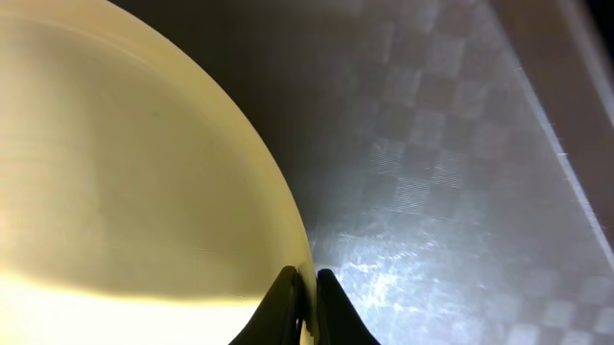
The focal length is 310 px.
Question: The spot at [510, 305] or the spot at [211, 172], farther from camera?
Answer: The spot at [510, 305].

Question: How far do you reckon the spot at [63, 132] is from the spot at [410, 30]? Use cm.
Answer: 12.0 cm.

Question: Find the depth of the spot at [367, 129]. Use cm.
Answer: 11.0 cm.

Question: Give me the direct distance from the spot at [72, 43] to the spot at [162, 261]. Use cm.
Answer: 7.5 cm.

